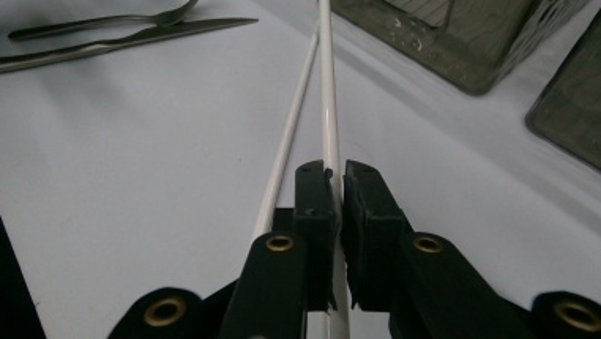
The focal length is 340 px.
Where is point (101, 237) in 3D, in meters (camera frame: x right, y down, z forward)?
(-0.113, 0.039, 0.194)

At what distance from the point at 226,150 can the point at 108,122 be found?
9.4 cm

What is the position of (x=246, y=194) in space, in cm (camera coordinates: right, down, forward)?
(-3.1, 1.4, 19.5)

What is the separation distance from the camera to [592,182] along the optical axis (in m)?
0.17

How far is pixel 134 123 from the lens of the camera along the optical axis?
9.14 inches

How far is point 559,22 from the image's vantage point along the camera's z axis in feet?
0.69

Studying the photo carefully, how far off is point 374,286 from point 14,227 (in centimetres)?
22.9

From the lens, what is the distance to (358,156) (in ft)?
0.65

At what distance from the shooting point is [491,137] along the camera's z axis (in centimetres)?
19.2

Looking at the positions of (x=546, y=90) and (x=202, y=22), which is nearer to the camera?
(x=546, y=90)

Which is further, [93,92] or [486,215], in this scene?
[93,92]

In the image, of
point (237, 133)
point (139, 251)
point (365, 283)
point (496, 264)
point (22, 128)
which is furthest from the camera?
point (22, 128)

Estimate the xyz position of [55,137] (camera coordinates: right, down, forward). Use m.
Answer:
(-0.170, -0.022, 0.235)

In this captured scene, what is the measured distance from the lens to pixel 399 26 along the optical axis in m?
0.21

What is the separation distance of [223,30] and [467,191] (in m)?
0.21

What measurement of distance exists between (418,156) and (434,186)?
0.02 metres

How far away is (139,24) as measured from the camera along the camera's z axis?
0.28 meters

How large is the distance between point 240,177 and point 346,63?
10.7 centimetres

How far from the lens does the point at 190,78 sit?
9.71 inches

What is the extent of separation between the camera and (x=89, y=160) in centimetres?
22.2

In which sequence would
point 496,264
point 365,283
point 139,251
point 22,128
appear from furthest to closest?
point 22,128 → point 139,251 → point 496,264 → point 365,283

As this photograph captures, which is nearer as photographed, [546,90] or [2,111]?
[546,90]

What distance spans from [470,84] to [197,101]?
174 mm
